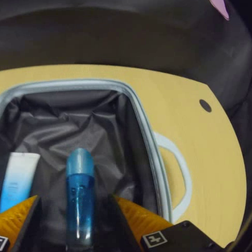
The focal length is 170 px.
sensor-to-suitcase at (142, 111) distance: 236 mm.
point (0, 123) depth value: 193 mm.
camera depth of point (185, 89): 497 mm.
